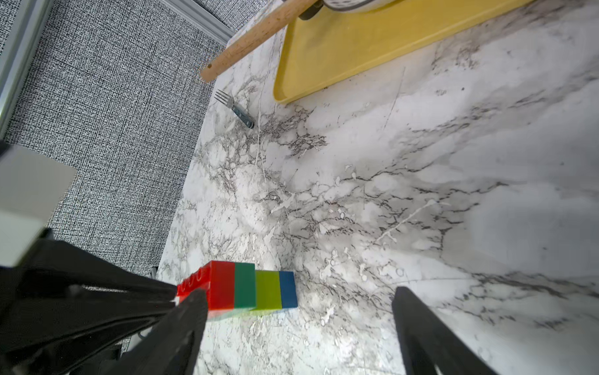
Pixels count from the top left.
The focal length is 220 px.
Euclidean point (190, 272)–point (533, 227) (cm)	51.7
Euclidean point (373, 280)–point (175, 276) (cm)	51.1
Euclidean point (330, 230)–point (509, 299) (cm)	12.8
farther target (point (190, 272), point (330, 230))	point (190, 272)
point (373, 280) camera range (cm)	17.5
point (509, 299) z distance from camera (cm)	11.9
nearest pick (point (271, 360), point (175, 276))	point (271, 360)
